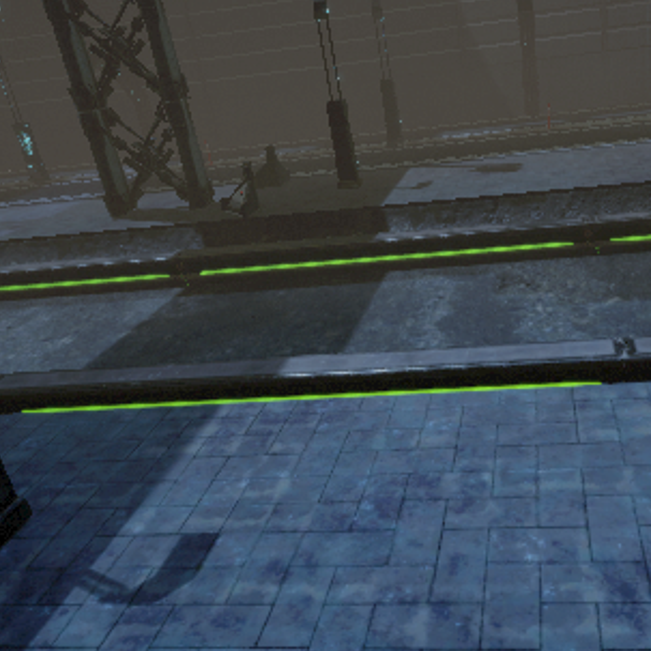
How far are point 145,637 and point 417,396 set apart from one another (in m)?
3.88

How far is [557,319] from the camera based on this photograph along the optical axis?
12.0 meters

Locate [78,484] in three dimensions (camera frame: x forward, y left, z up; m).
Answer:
(7.97, 2.55, -1.70)

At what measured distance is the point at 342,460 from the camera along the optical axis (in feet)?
23.9

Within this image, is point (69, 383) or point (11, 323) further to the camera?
point (11, 323)

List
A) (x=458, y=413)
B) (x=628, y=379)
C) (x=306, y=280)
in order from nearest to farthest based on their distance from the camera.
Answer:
(x=458, y=413)
(x=628, y=379)
(x=306, y=280)

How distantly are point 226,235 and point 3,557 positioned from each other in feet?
42.4

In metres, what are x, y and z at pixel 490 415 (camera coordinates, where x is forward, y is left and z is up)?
(7.45, -1.86, -1.01)

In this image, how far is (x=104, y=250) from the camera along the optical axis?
2026 cm

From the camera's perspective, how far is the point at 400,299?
47.1ft

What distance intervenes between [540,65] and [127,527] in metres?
27.6

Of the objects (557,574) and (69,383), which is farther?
(69,383)

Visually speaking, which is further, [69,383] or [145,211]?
[145,211]

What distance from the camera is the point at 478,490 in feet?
20.7

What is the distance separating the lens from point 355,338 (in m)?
12.9

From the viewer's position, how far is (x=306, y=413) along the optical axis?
8375mm

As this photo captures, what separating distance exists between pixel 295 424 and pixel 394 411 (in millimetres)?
1158

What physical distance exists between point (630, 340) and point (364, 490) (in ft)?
15.8

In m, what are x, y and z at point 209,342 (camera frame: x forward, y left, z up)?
(14.11, 2.15, -0.34)

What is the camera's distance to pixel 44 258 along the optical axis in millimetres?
20813

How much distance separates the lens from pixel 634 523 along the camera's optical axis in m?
5.43

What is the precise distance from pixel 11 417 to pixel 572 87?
2640 centimetres

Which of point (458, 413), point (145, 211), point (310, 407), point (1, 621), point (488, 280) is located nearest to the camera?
point (1, 621)
